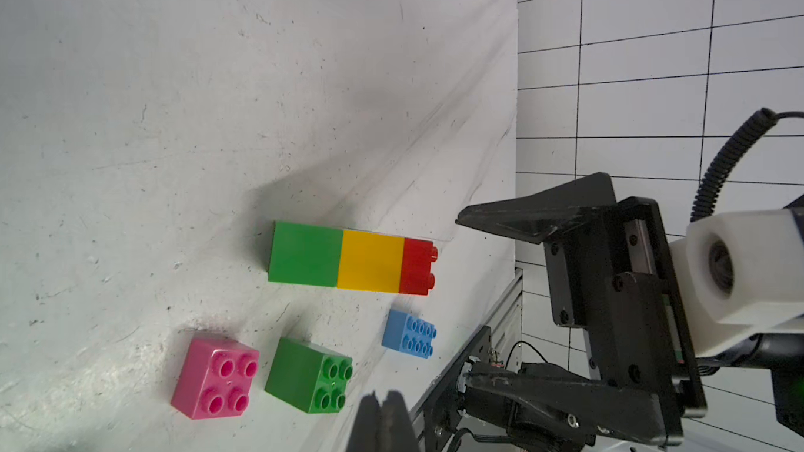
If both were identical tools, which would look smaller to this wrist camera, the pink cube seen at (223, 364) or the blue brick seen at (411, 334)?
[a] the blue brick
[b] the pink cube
a

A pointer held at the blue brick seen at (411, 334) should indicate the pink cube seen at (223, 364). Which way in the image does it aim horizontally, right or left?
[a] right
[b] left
b

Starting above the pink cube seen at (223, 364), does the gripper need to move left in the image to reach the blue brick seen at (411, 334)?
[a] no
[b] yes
a

